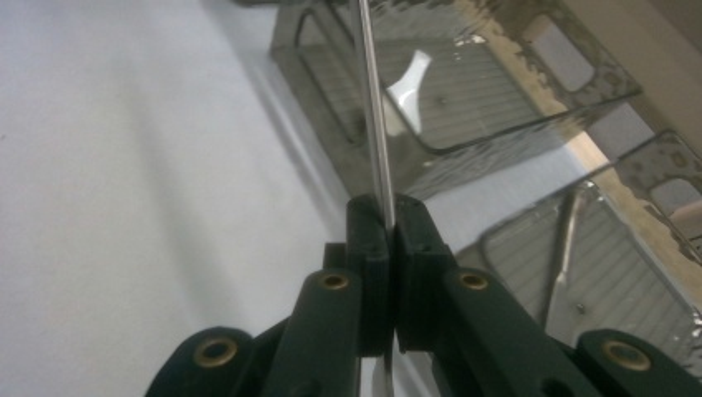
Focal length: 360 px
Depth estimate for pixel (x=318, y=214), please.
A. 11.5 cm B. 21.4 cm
B
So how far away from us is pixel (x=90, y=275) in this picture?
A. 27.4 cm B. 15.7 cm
B
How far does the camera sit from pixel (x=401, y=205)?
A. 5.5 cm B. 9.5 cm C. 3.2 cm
B
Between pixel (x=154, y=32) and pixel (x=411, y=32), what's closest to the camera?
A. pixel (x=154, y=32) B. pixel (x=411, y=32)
A
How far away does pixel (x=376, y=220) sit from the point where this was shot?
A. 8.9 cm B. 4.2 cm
A
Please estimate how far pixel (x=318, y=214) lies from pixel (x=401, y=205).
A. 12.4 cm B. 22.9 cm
A
